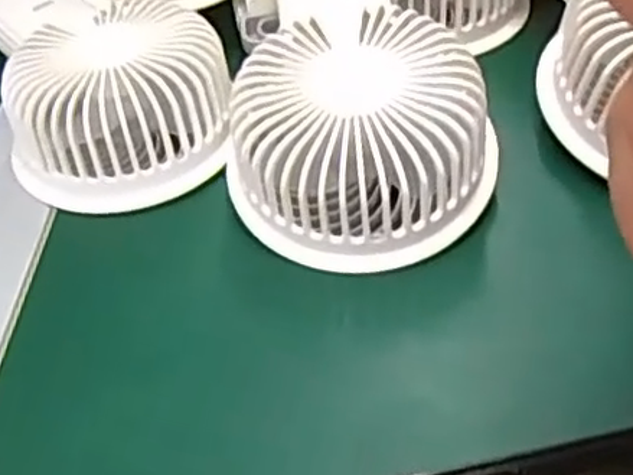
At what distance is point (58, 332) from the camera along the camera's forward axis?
0.75 meters

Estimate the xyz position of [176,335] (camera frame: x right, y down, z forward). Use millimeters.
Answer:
(-126, 88, 788)

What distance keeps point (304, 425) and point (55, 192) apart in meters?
0.53

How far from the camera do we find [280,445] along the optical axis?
0.79m

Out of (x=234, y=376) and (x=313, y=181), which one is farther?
(x=234, y=376)

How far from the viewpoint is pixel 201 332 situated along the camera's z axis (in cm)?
79.2

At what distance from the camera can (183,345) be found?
79.0 centimetres

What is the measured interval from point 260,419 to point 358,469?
9.7 cm

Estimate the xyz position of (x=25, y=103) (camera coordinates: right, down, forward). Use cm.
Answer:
(-10.1, -4.6, 29.8)

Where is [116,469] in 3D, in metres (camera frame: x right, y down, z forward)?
(-0.170, 0.196, 0.740)

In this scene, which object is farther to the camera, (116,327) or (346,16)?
(116,327)

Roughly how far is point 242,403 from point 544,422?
270 mm

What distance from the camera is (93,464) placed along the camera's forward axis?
0.73 metres

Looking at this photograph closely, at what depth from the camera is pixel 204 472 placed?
764mm

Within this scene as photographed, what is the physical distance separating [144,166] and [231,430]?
1.700 feet

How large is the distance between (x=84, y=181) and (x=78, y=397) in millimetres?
483

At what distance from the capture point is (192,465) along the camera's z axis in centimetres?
76.3

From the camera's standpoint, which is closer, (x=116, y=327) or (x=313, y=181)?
(x=313, y=181)

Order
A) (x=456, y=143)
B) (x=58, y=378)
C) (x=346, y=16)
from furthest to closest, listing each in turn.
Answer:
(x=58, y=378), (x=346, y=16), (x=456, y=143)

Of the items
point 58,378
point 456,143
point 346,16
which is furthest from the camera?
point 58,378

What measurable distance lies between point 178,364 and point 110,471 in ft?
0.35

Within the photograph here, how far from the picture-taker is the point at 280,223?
28.2cm

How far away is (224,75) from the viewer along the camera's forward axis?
1.070ft
